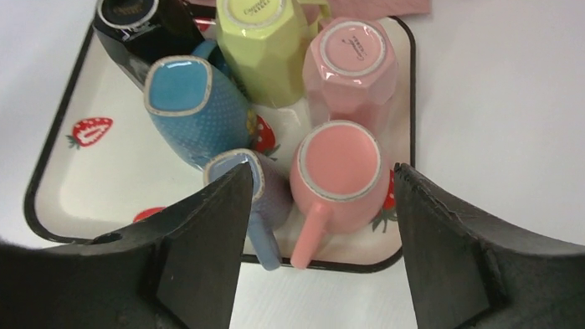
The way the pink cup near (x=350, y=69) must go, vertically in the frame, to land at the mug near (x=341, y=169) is down.
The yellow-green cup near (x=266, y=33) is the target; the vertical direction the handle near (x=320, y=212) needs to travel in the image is up.
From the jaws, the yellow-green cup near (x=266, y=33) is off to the left as seen in the photo.
